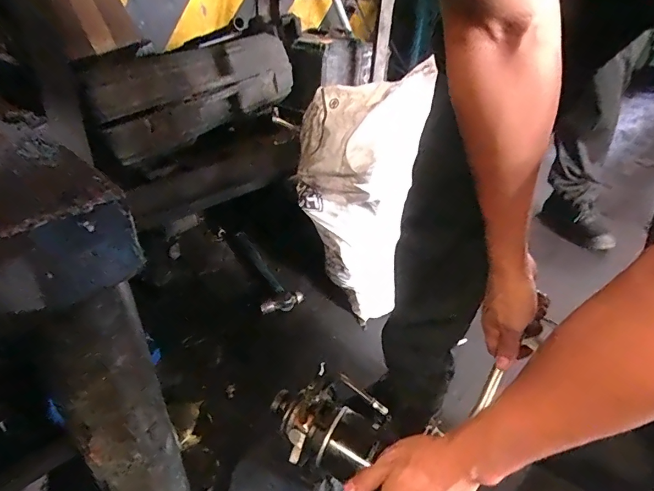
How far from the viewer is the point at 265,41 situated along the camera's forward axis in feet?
3.520

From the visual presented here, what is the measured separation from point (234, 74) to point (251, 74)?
0.054 metres

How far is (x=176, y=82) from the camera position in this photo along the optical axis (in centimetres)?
85.3

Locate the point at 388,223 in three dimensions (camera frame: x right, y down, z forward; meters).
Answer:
(0.143, -0.053, 1.002)

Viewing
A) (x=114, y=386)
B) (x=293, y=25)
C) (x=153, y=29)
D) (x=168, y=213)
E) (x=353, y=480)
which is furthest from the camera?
(x=153, y=29)

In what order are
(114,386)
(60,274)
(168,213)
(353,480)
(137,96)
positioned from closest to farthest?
(60,274)
(114,386)
(353,480)
(137,96)
(168,213)

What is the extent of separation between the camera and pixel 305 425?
1.711ft

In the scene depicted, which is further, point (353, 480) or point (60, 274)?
point (353, 480)

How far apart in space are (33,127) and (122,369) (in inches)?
8.62

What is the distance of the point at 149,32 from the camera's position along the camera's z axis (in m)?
1.262

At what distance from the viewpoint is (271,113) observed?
1229mm

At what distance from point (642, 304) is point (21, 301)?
39.7 cm

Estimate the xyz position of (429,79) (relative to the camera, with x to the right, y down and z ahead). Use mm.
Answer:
(198, -326, 838)

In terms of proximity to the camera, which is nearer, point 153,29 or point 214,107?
point 214,107

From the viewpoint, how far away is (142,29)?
4.046 ft

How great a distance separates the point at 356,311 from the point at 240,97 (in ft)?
1.978

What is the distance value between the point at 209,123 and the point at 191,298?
469mm

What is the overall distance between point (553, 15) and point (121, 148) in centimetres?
69.5

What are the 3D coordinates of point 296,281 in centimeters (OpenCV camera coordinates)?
(-8.6, 10.0, 114.6)

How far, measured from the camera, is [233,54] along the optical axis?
98.9 cm

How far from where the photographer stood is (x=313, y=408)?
1.730 feet

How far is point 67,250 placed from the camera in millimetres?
250

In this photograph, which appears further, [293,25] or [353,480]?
[293,25]
